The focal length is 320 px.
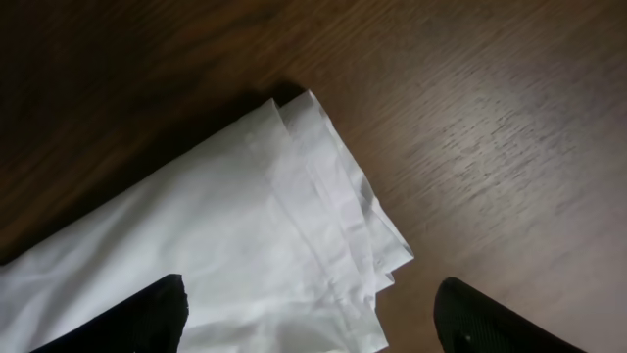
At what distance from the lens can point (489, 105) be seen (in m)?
0.175

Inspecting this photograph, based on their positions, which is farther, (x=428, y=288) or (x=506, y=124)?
(x=428, y=288)

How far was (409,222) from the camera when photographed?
0.198 metres

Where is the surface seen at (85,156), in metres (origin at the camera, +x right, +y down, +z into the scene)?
(-0.117, -0.010, 0.165)

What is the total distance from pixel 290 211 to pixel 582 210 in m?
0.194

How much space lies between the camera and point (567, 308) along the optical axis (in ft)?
0.787

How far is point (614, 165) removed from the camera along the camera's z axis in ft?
0.646

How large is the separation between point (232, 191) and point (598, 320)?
0.298m

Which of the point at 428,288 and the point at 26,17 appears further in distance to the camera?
the point at 428,288

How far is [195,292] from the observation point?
18.1 centimetres

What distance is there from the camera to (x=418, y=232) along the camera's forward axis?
0.201 m

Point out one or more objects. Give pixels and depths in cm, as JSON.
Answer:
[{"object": "shirt", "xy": [293, 226], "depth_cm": 16.9}]

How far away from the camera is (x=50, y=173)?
0.545 ft

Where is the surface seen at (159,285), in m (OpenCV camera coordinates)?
(-0.039, 0.029, 0.082)

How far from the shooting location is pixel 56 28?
5.61 inches

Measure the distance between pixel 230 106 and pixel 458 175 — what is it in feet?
0.446

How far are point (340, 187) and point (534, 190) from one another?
13.0cm

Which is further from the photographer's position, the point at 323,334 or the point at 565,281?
the point at 565,281
